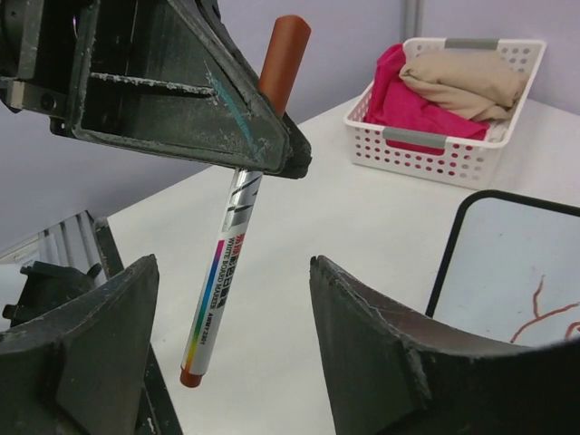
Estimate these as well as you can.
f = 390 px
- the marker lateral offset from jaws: right 19 millimeters
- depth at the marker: 124 millimeters
